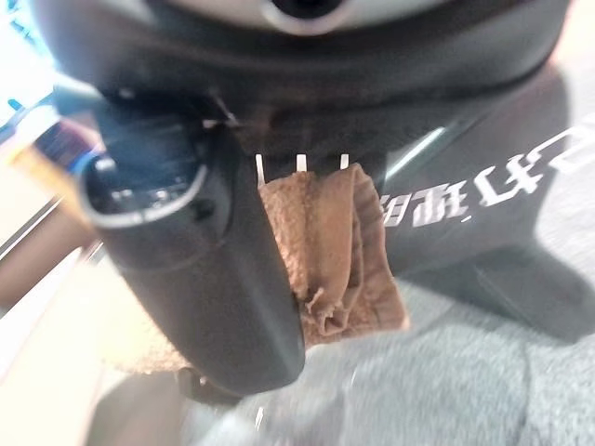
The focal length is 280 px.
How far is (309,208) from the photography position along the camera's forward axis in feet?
0.29

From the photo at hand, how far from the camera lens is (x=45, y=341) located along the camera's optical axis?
0.21 m

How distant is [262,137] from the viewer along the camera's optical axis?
60mm

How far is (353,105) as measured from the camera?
0.170 feet

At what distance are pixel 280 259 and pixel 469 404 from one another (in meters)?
0.43

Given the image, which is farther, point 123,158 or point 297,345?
point 297,345

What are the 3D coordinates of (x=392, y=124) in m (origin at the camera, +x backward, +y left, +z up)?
(-0.059, -0.020, 0.023)

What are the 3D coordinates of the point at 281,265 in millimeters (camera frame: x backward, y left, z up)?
(-71, 4, -8)

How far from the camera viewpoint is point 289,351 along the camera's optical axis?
0.247ft

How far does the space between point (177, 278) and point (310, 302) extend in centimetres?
4.3

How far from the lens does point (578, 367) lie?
0.32m

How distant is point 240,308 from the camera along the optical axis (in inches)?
2.39

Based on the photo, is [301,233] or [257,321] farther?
[301,233]

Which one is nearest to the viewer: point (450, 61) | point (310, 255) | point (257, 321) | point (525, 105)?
point (450, 61)

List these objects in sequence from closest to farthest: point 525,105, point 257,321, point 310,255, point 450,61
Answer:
point 450,61 < point 257,321 < point 310,255 < point 525,105

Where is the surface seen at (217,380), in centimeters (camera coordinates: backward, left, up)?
(-7.8, 2.2, -4.0)

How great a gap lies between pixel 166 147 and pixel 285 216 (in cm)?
4.8

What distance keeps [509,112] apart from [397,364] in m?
0.40

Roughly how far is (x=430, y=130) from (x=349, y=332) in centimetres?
6.5

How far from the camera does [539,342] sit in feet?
1.19

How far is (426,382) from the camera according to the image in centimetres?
40.7

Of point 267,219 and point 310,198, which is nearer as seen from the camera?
point 267,219

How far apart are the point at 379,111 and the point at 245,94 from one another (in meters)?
0.03
